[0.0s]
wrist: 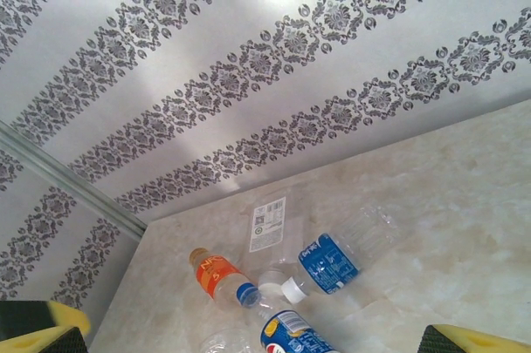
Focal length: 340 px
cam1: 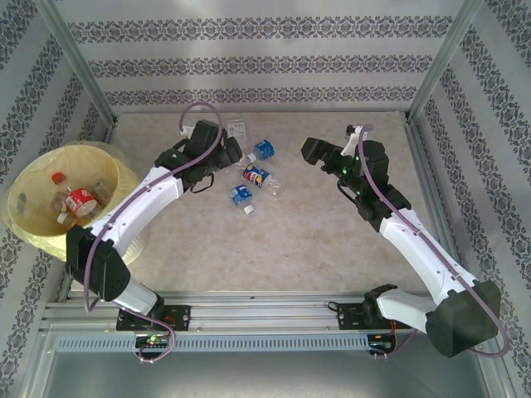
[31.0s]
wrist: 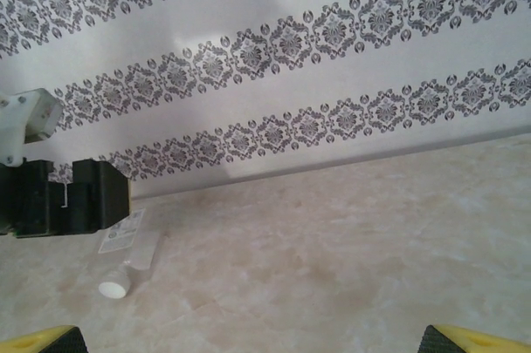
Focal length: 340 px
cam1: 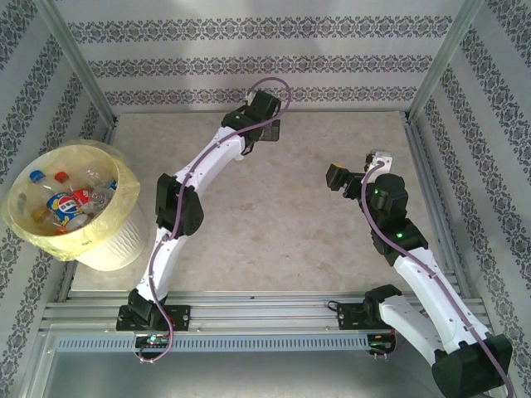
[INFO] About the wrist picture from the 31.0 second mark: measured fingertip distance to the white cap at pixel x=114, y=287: 43 cm
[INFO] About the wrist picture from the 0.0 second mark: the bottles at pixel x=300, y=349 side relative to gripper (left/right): right
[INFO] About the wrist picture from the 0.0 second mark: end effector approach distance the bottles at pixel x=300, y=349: 18 cm
